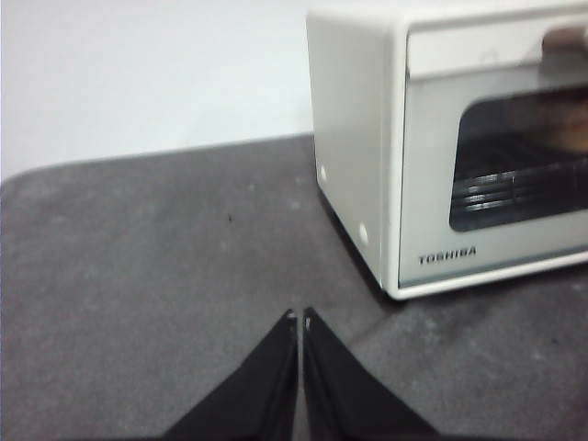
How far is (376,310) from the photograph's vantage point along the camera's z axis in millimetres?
319

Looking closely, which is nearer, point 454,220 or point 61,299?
point 454,220

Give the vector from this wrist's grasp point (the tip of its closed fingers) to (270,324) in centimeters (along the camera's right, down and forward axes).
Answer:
(-2.3, 5.1, 18.2)

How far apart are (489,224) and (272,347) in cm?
23.0

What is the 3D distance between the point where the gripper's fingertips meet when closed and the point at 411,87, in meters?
0.143

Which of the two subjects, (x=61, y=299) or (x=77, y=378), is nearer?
(x=77, y=378)

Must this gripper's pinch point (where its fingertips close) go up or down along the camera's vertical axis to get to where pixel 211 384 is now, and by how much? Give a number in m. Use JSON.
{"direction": "down", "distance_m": 0.078}

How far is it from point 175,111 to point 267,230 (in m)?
0.332

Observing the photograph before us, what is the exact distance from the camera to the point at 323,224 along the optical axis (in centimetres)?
44.1

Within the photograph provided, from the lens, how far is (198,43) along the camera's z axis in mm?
621

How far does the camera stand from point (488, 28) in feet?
0.691

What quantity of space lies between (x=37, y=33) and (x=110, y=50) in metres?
0.098

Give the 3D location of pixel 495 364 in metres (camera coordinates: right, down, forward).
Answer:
(0.124, 0.091, 0.267)

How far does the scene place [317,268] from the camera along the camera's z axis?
0.373 meters

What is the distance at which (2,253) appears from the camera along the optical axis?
1.460 feet

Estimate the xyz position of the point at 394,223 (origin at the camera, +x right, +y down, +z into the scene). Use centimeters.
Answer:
(5.8, 0.2, 25.9)

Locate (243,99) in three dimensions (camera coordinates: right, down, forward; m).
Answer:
(-0.092, -0.195, 0.670)

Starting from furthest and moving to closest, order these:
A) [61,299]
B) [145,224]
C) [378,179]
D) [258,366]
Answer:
1. [145,224]
2. [61,299]
3. [378,179]
4. [258,366]

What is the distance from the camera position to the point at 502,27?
0.212 metres

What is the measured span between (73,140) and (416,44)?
621 mm

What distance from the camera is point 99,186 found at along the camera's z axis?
586 millimetres

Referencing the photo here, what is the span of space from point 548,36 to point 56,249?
463mm

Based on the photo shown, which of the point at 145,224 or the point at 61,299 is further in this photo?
the point at 145,224

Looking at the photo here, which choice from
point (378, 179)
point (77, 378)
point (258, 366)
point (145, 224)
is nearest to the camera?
point (258, 366)

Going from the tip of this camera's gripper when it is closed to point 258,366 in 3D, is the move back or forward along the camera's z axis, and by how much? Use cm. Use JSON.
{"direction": "back", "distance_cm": 4.7}

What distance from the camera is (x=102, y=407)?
0.262 m

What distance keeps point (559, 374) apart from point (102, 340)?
1.028 feet
